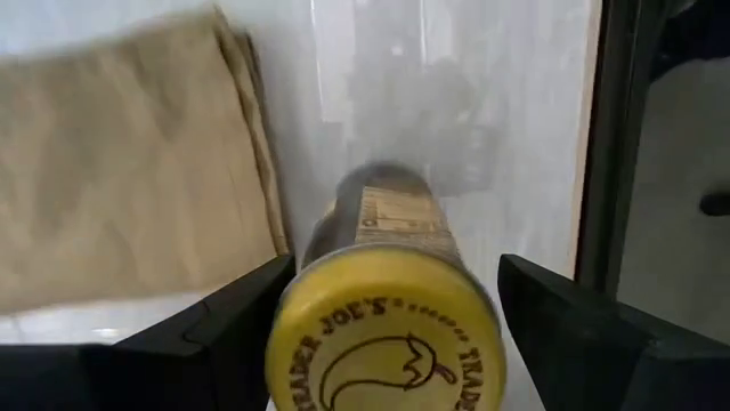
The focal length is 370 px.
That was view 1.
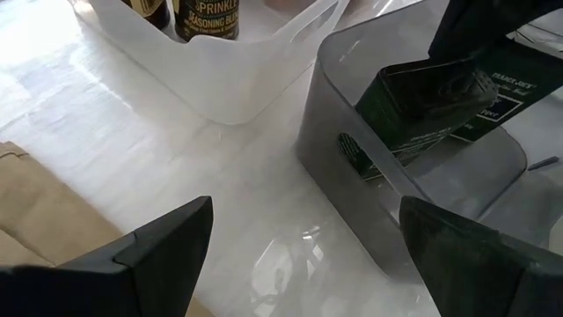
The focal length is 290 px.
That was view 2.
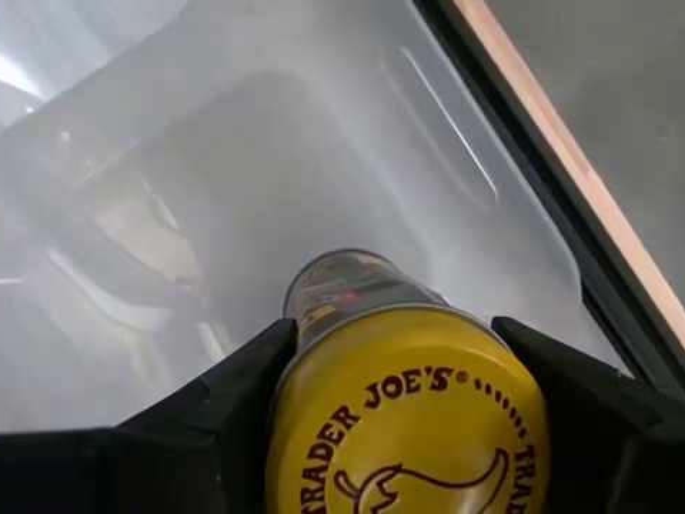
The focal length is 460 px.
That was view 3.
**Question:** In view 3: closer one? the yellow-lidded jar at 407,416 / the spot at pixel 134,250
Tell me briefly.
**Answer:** the yellow-lidded jar at 407,416

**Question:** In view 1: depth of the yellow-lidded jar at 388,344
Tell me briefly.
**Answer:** 6.9 centimeters from the camera.

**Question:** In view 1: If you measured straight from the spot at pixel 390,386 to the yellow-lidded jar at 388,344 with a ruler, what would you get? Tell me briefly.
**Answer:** approx 1.0 centimeters

